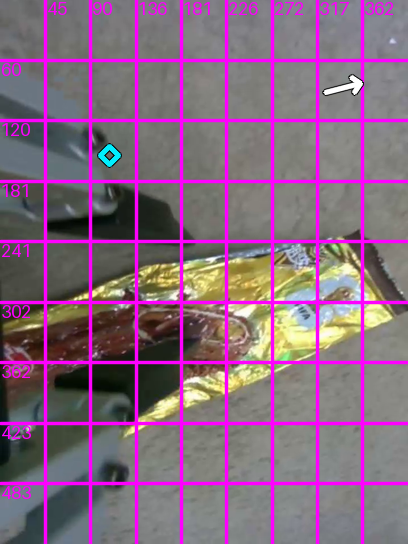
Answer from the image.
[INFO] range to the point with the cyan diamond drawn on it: 0.111 metres.
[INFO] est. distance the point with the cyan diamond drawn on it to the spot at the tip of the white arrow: 0.105 metres.
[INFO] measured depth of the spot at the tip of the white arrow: 0.141 metres.
